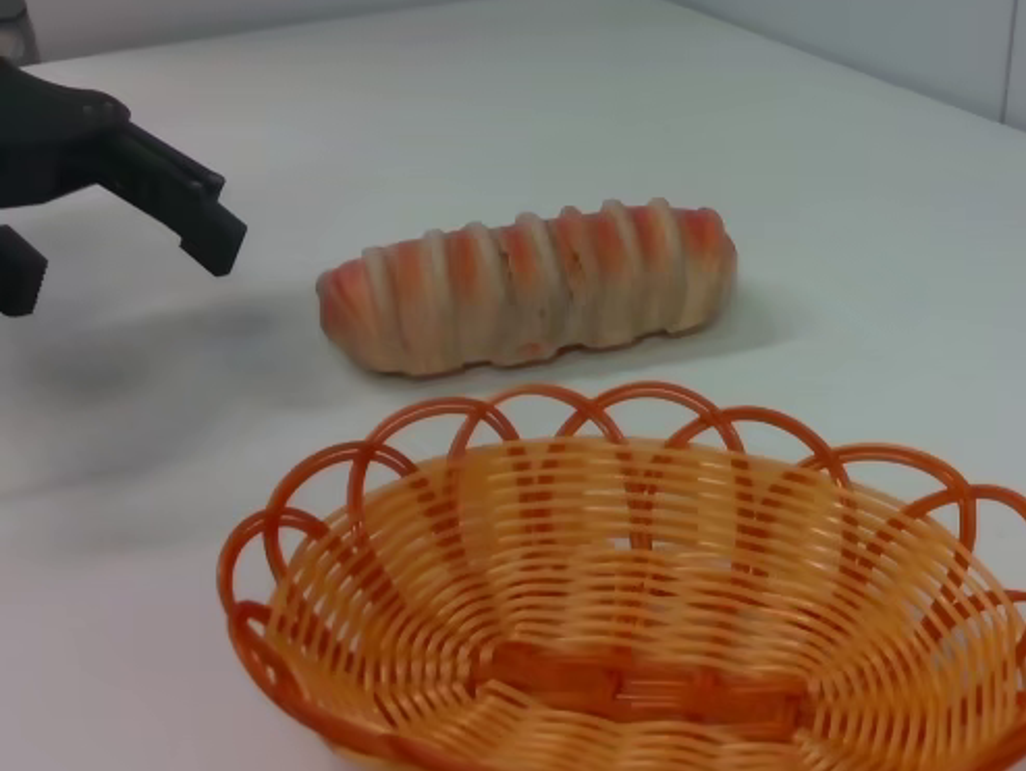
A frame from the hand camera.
length estimate for the loaf at <437, 304> (mm): 144
straight-line distance the basket at <607, 616> to the loaf at <437, 304> (mm): 150
